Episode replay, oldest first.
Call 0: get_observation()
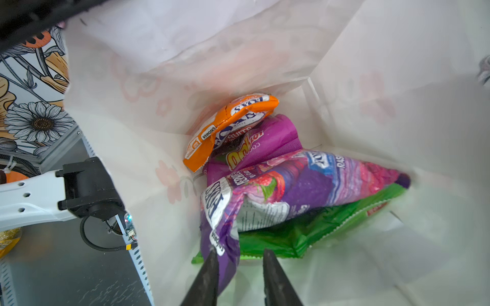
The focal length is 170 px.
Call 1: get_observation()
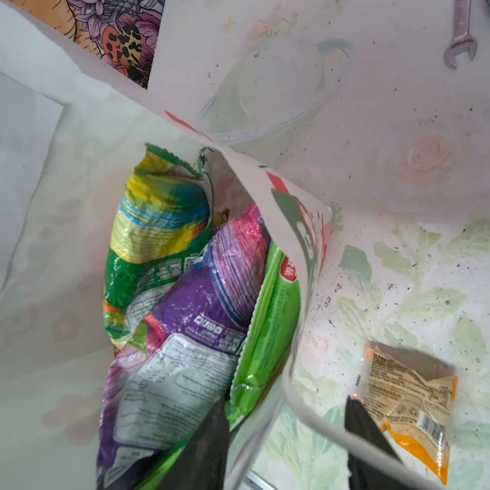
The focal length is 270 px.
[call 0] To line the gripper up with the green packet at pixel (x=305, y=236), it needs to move 49 millimetres to the right.
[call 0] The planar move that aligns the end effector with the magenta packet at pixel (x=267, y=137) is 32 millimetres to the right and 25 millimetres up.
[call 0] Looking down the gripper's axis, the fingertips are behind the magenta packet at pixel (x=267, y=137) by 117 millimetres.
